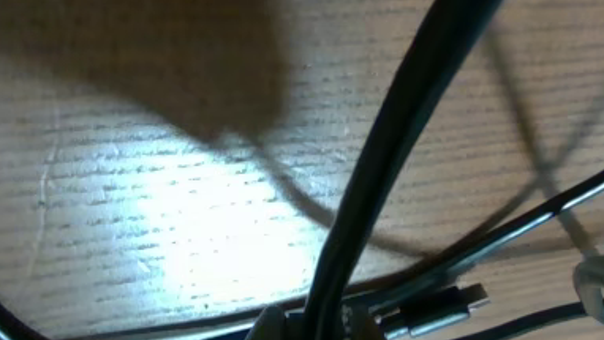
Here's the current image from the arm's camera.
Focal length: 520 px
**Range to the point at <358, 98>, in inches? A rough figure will do.**
~5 inches

**What's the camera depth reading for the point at <97, 86>, in inches? A rough figure will do.**
~4 inches

**Compare the point at <476, 204> with the point at <381, 54>: which one is closer to the camera?**
the point at <381, 54>

**Say the depth of the point at <347, 29>. Use inches. A rough figure will do.**
~4 inches

**The point at <533, 334> or the point at <565, 143>, which one's closer?**
the point at <565, 143>

**What is the distance between the point at <533, 334> and the point at <565, 143>, measured point to point, in inches? A rough figure will do.**
~3 inches

